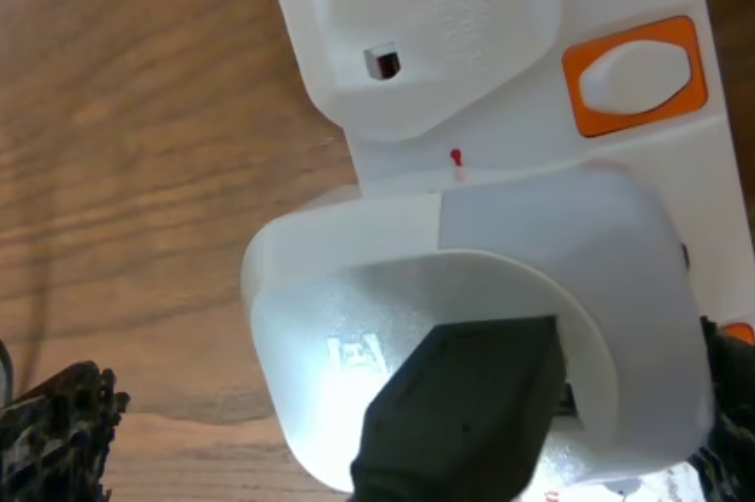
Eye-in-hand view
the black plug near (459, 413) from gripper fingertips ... 4.5 cm
